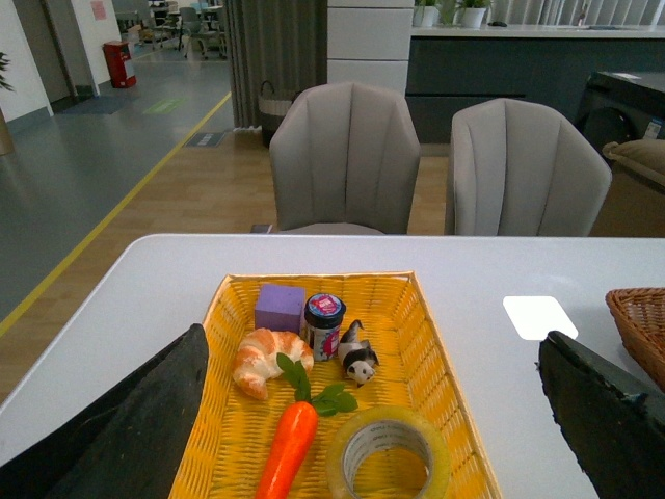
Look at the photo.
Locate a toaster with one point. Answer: no toaster visible
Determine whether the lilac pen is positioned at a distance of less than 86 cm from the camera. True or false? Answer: not in view
